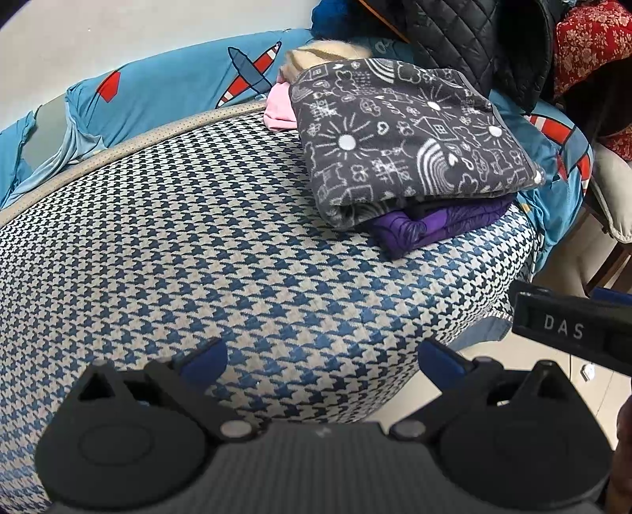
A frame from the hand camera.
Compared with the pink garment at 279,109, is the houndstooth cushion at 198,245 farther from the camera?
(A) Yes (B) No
B
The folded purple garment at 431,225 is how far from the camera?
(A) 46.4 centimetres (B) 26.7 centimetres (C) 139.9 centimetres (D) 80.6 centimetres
B
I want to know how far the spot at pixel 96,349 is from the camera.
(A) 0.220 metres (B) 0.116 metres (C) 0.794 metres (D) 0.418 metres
A
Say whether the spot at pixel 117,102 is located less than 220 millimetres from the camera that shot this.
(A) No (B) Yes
A
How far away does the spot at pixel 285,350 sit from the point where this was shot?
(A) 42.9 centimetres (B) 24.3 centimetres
B
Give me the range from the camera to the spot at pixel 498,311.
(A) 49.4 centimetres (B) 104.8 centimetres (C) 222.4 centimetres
A
